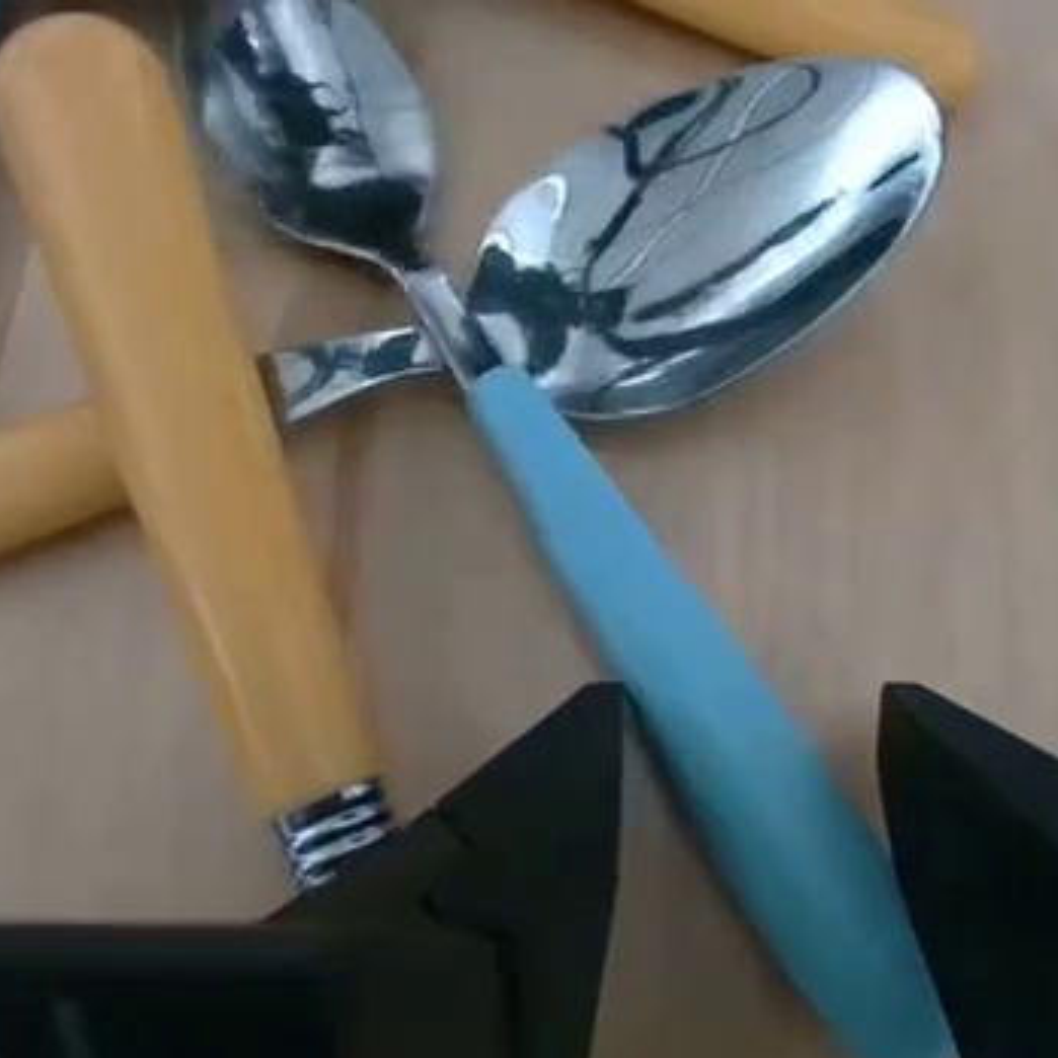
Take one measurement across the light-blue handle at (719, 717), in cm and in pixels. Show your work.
Actual size ≈ 1.3 cm
Endpoints: (664, 755), (767, 685)
Size in the image = √((767 − 664)² + (755 − 685)²) = 125 px
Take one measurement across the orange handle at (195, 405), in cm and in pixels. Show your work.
Actual size ≈ 1.6 cm
Endpoints: (108, 437), (257, 383)
Size in the image = √((257 − 108)² + (437 − 383)²) = 158 px
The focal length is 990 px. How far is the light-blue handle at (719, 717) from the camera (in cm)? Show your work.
Depth = focal length × actual size ÷ size in the image = 990 × 1.3 ÷ 125 = 10.3 cm
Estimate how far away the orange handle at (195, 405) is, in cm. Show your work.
Depth = focal length × actual size ÷ size in the image = 990 × 1.6 ÷ 158 = 10.0 cm
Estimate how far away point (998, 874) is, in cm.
7.7
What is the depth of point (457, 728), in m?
0.11
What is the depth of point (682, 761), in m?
0.10
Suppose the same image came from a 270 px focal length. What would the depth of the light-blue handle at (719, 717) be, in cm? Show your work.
Depth = focal length × actual size ÷ size in the image = 270 × 1.3 ÷ 125 = 2.8 cm
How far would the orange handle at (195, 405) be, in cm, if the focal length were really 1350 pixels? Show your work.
Depth = focal length × actual size ÷ size in the image = 1350 × 1.6 ÷ 158 = 13.7 cm
